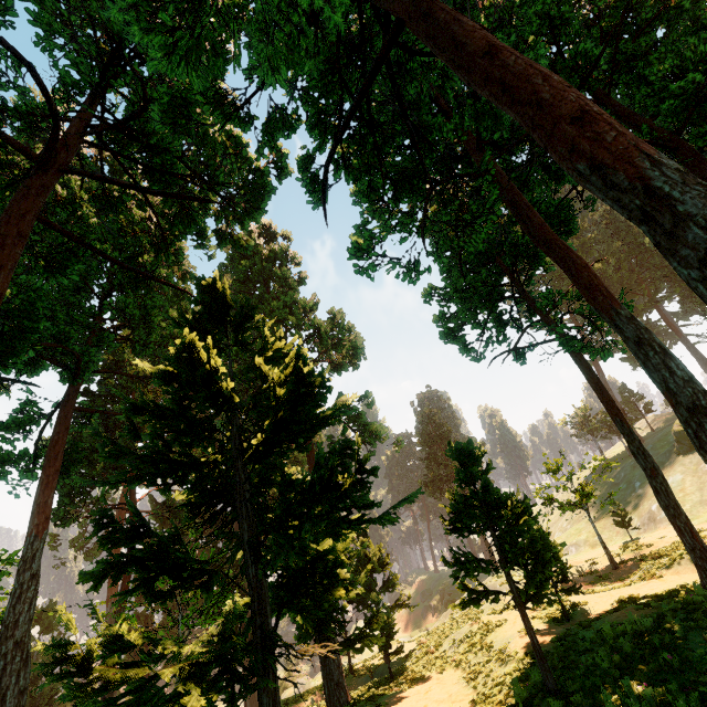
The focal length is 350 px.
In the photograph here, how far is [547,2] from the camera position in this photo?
11.5 meters

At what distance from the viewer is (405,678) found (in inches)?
651

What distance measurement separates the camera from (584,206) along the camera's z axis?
15438mm

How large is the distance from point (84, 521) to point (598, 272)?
86261 mm

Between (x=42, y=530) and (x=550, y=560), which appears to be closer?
(x=550, y=560)

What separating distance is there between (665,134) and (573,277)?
887 cm

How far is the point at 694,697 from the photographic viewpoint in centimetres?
651

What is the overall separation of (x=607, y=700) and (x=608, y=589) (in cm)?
1192

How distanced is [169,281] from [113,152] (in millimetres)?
10310

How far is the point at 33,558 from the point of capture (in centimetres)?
1423

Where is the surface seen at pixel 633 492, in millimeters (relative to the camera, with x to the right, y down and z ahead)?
(32480, 16080, 41000)

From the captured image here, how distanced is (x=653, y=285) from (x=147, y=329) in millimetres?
73457

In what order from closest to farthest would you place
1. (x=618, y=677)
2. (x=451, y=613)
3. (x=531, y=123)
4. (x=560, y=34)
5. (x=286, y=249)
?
(x=531, y=123), (x=618, y=677), (x=560, y=34), (x=286, y=249), (x=451, y=613)

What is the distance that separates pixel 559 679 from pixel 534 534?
13.9 ft

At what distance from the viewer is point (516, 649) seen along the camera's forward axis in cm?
1263

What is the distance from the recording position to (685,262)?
102 inches

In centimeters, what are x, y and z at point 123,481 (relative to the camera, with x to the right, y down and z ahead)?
(-440, 244, 676)

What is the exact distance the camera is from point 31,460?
770 inches

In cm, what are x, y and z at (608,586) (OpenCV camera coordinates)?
(1380, 1260, 1916)

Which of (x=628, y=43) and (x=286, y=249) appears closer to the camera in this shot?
(x=628, y=43)

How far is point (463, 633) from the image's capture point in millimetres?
17375

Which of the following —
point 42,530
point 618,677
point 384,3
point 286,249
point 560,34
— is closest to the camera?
point 384,3

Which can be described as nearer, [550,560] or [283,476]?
[283,476]
